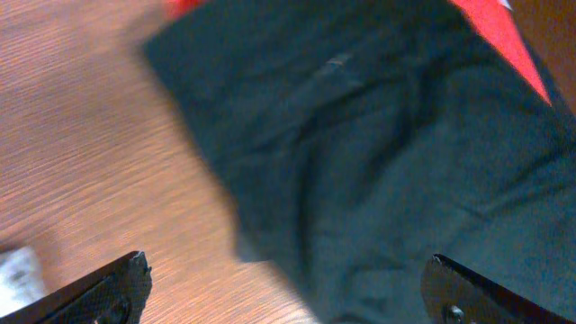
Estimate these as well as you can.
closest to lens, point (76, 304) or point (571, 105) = point (76, 304)
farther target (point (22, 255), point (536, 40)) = point (536, 40)
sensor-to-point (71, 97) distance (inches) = 9.0
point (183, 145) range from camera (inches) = 9.4
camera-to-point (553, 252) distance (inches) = 10.5
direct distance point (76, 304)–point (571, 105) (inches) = 18.0
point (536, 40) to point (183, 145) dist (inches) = 15.4
